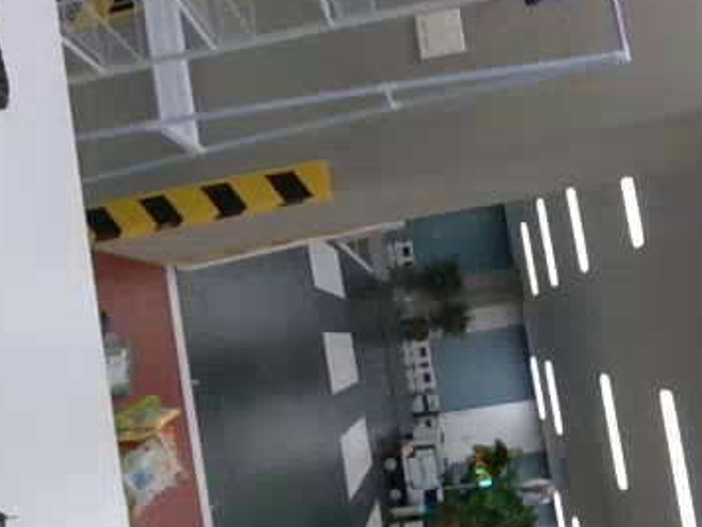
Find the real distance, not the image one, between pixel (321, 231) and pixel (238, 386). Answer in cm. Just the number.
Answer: 133.9
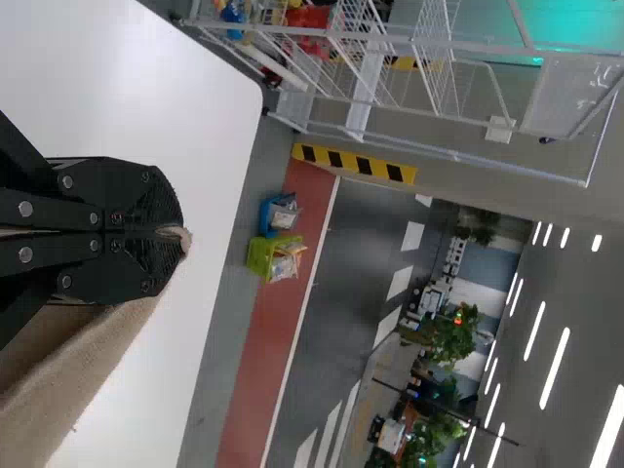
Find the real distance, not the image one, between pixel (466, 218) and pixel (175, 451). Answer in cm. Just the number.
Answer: 1481.2
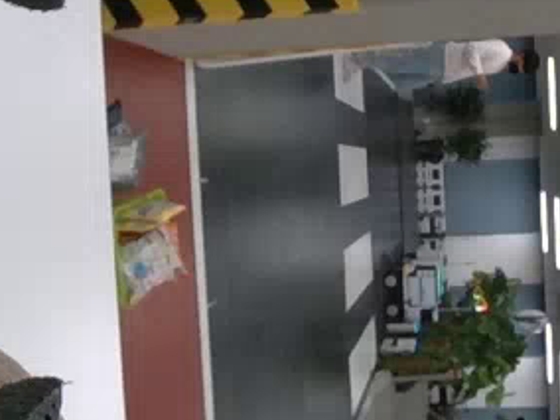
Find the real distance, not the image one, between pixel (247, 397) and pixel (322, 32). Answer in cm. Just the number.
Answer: 195.3
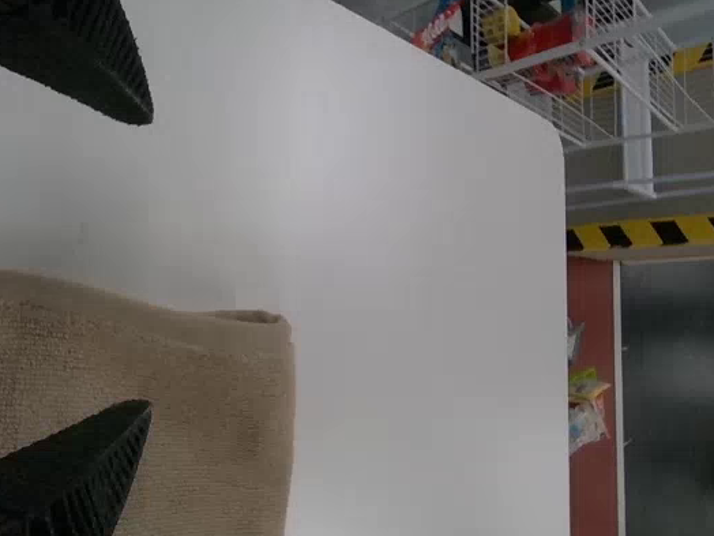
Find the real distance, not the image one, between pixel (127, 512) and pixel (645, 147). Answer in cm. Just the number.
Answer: 198.2
